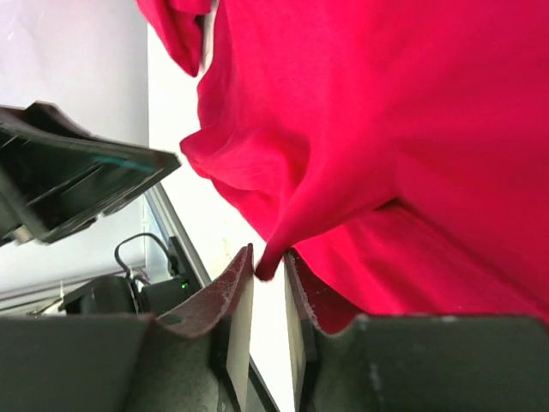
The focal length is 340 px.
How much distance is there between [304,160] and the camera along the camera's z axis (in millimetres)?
190

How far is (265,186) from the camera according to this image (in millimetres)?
235

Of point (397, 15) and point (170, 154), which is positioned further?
point (170, 154)

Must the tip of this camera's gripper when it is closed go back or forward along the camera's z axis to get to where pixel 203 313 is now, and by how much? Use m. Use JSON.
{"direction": "back", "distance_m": 0.072}

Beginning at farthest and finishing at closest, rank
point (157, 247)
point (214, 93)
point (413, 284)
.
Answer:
1. point (157, 247)
2. point (214, 93)
3. point (413, 284)

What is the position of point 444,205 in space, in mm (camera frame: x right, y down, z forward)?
(64, 0, 124)

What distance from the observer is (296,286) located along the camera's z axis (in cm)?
9.7

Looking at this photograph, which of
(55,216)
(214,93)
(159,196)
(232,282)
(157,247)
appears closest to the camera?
(232,282)

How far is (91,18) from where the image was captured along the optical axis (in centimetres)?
48.6

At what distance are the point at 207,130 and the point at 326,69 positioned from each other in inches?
6.24

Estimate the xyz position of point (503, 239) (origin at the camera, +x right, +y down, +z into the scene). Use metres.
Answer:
(0.076, 0.011, 0.110)

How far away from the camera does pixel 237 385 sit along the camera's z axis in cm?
7.1

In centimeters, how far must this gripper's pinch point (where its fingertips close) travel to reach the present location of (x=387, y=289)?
5.9

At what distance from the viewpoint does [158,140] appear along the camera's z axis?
1.750 ft

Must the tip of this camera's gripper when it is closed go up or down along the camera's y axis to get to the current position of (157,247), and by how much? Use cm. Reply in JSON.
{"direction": "down", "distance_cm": 5.8}

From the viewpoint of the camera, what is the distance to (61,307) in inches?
15.66

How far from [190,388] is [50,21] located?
590 millimetres

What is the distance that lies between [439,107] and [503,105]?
0.066 feet

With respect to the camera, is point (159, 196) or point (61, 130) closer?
point (61, 130)

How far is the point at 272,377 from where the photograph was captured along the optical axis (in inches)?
12.16

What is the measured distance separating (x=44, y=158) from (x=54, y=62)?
0.391 meters

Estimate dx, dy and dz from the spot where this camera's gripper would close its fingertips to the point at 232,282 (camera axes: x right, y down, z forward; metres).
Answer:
(-0.010, 0.002, -0.049)

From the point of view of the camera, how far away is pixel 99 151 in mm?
209

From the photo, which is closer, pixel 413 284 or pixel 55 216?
pixel 413 284

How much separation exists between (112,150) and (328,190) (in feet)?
0.475

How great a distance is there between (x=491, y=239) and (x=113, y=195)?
0.206m

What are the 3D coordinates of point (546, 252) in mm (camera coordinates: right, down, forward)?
(83, 14, 101)
